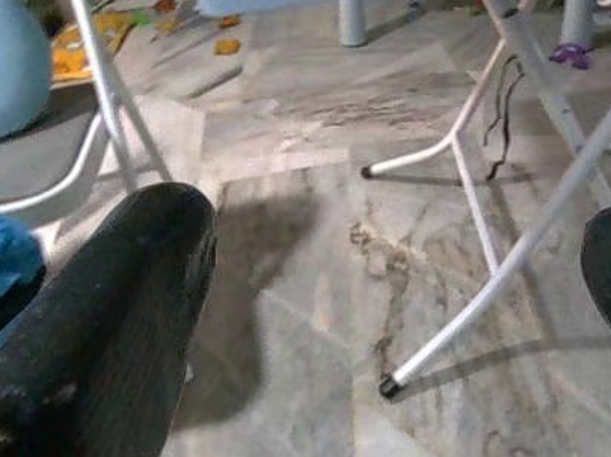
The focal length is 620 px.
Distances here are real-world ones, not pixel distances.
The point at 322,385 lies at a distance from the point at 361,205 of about 0.43 m.
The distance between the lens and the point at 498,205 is 1.23 m.
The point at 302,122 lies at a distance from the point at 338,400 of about 0.81 m.
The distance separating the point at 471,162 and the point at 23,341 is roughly 1.35 m.
